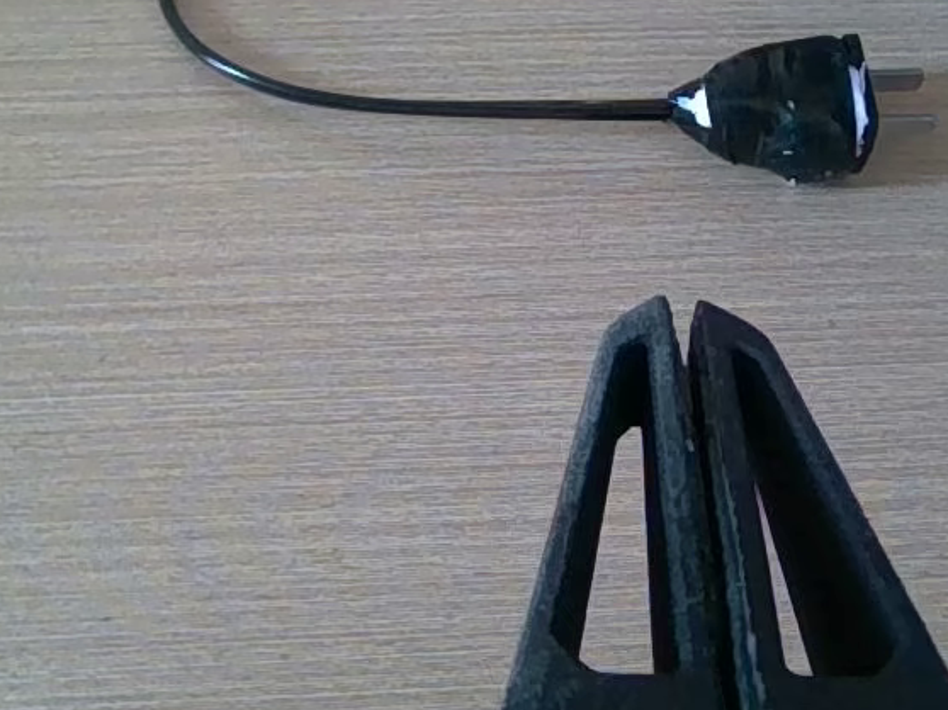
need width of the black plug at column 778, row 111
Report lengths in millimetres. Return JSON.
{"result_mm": 41}
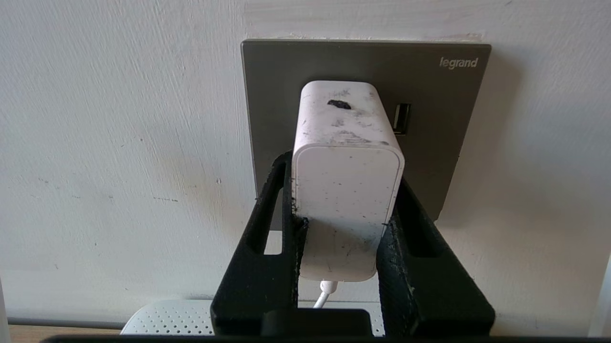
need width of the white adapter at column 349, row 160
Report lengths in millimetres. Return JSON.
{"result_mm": 30}
